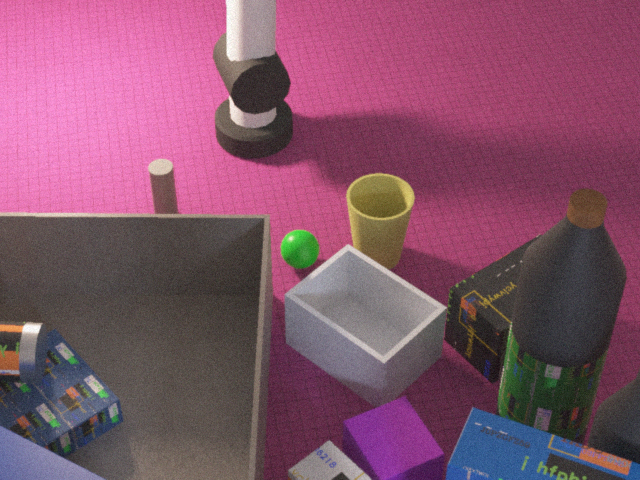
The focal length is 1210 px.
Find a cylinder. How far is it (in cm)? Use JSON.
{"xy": [163, 187], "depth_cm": 135.1}
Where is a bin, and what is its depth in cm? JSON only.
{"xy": [369, 319], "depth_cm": 128.5}
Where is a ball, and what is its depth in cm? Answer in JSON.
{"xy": [300, 249], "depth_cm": 131.1}
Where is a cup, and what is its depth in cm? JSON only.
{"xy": [380, 204], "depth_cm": 134.0}
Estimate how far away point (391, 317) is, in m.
1.268
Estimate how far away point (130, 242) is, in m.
1.253
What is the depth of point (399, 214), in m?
1.273
